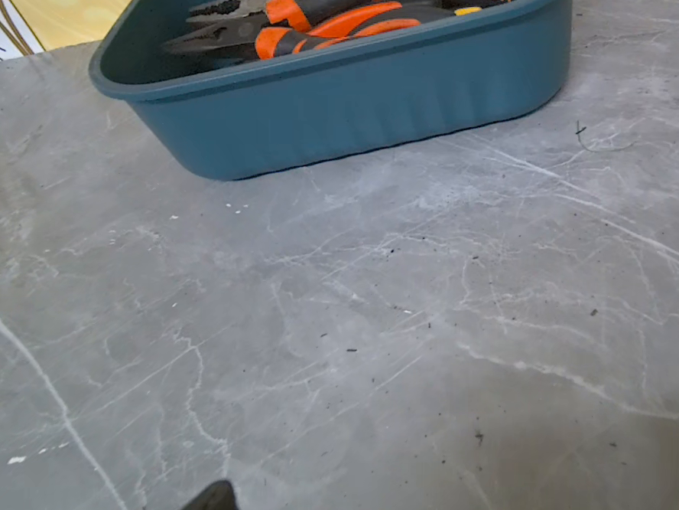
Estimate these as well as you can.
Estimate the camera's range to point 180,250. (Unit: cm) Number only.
28.7

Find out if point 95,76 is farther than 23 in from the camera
no

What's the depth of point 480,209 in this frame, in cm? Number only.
23.4

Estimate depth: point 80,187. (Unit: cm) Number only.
35.5

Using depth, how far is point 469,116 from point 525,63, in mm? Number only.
38

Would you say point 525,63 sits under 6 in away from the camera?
no

